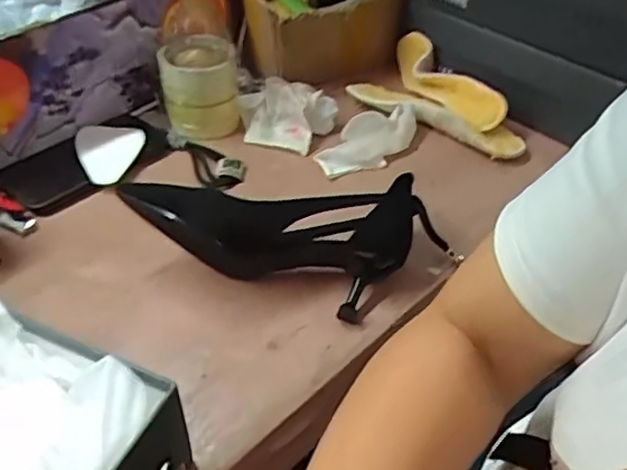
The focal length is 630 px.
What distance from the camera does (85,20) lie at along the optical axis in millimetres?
642

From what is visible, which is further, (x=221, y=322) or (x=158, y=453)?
(x=221, y=322)

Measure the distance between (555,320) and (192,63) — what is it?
0.560m

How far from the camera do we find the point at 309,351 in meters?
0.510

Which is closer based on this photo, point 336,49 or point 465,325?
point 465,325

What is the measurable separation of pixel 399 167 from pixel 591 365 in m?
0.463

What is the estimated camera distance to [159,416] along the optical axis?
0.367 m

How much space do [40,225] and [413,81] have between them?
1.631 ft

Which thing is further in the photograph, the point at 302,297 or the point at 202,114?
the point at 202,114

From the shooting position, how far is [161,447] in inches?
15.02

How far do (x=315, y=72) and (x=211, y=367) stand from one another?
43.4 centimetres

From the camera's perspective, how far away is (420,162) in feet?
2.379

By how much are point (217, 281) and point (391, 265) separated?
0.507 ft

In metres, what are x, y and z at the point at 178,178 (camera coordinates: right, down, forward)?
(-0.158, -0.066, 0.736)

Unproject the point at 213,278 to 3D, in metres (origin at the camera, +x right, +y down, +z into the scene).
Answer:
(-0.090, 0.039, 0.566)

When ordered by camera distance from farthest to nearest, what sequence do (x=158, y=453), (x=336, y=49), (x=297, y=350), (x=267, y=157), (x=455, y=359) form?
(x=336, y=49) → (x=267, y=157) → (x=297, y=350) → (x=158, y=453) → (x=455, y=359)

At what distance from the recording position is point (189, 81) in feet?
2.202

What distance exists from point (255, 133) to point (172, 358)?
31.0cm

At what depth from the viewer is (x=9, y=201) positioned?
2.041ft

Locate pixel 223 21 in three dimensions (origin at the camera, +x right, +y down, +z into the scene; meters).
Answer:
(-0.123, -0.291, 0.860)

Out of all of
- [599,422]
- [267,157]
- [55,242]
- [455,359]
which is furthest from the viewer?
[267,157]

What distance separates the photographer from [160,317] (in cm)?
52.6

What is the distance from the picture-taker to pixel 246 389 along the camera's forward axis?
480 mm
